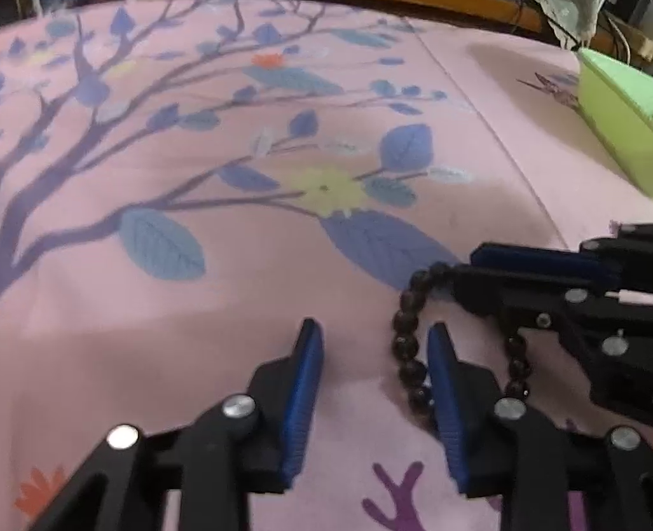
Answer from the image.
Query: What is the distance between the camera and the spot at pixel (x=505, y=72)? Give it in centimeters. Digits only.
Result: 30.0
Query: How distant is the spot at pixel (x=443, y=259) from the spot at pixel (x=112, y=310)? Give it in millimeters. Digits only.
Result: 129
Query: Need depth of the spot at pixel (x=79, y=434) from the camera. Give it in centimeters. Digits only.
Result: 9.7
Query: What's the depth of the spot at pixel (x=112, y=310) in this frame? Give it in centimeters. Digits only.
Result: 12.4
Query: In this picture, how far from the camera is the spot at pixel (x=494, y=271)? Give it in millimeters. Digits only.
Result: 128
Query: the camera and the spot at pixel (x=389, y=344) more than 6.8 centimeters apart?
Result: Yes
